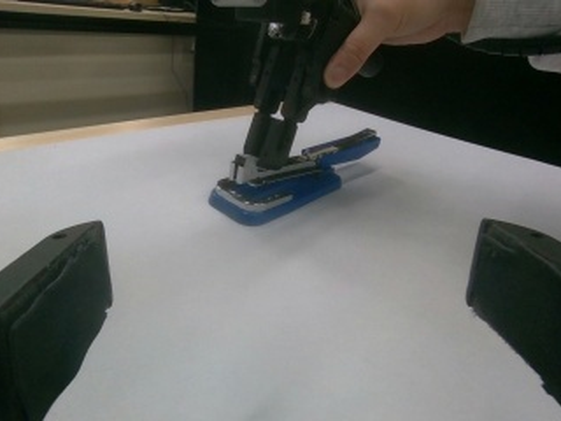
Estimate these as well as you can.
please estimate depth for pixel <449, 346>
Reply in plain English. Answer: I'd estimate 21.2 centimetres.
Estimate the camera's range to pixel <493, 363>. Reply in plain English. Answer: Its depth is about 20.6 centimetres.
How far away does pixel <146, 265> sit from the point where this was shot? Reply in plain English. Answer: Maybe 22.7 centimetres.
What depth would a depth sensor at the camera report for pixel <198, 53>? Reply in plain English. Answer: It's roughly 142.4 centimetres from the lens.
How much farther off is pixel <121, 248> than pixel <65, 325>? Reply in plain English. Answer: Around 17.0 centimetres deeper.
